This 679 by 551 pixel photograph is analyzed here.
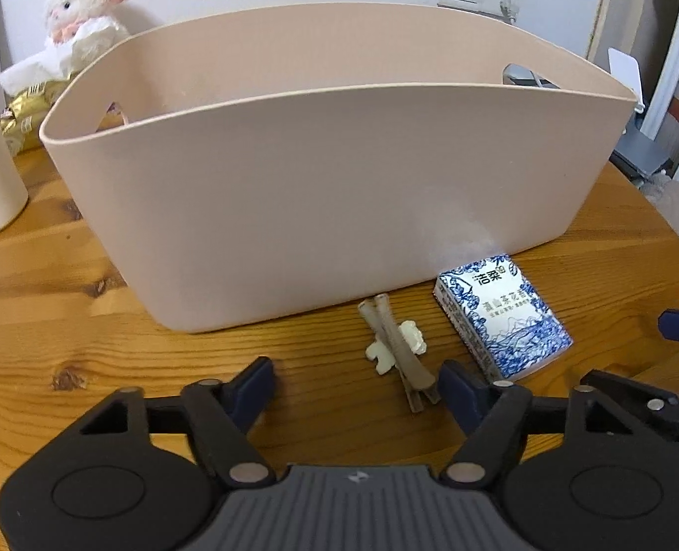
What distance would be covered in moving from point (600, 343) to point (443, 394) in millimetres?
117

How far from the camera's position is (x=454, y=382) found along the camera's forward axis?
0.396 feet

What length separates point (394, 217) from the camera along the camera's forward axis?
0.137 meters

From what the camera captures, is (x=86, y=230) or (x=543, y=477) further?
(x=86, y=230)

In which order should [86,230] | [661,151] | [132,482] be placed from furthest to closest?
[661,151], [86,230], [132,482]

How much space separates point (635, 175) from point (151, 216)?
0.622 metres

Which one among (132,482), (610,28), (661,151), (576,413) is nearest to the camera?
(132,482)

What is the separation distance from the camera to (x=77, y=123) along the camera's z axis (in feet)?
0.387

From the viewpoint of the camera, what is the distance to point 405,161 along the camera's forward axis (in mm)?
115

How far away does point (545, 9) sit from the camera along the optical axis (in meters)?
0.513

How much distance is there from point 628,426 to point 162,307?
0.556 feet

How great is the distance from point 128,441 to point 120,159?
71 mm

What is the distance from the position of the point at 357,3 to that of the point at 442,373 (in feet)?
0.898

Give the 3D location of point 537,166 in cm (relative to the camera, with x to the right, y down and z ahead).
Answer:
(8.6, -4.8, 14.0)

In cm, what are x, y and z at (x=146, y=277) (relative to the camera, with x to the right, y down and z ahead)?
(-7.5, 0.1, 12.9)

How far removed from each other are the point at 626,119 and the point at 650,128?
68.0 cm

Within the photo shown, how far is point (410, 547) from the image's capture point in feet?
0.136

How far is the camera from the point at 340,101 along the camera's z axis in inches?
3.58

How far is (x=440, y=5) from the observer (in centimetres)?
50.8

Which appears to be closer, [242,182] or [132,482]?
[132,482]

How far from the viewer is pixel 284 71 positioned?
0.850 feet

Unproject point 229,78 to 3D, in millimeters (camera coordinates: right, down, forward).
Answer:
(-87, -151, 248)
